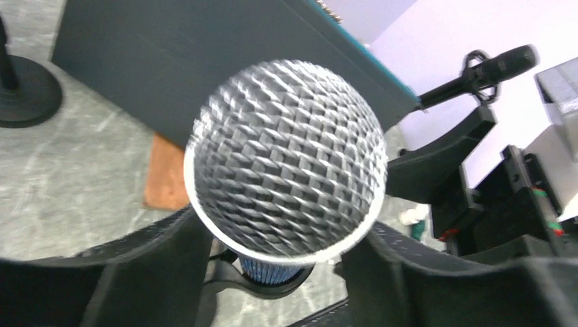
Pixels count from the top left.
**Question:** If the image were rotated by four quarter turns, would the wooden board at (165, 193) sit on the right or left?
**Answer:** left

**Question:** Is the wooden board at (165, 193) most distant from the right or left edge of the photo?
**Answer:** right

